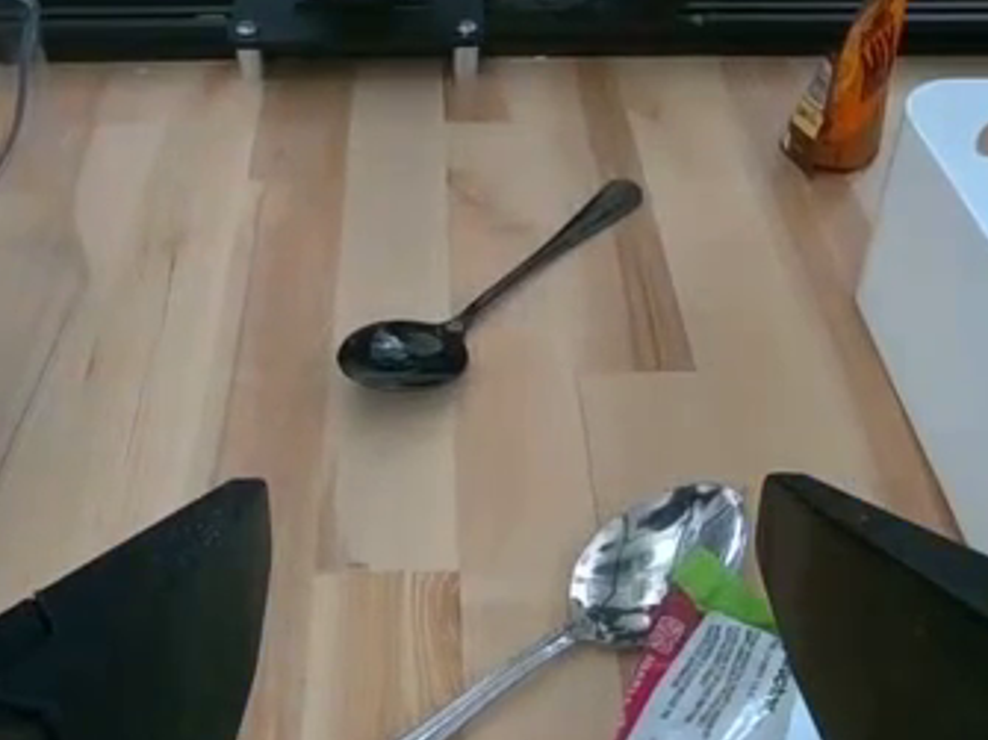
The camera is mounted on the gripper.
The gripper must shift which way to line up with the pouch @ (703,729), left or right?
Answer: right
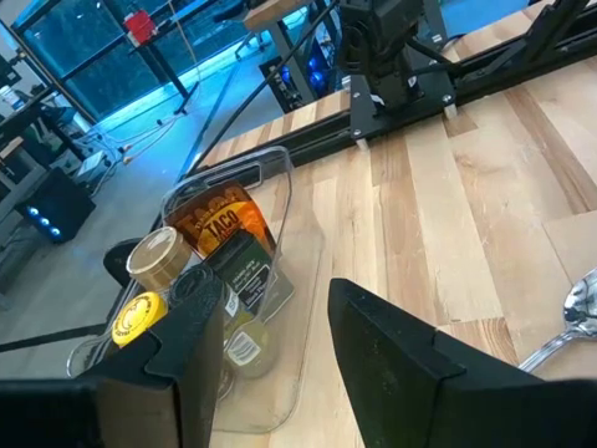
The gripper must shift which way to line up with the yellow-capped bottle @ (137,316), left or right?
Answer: left
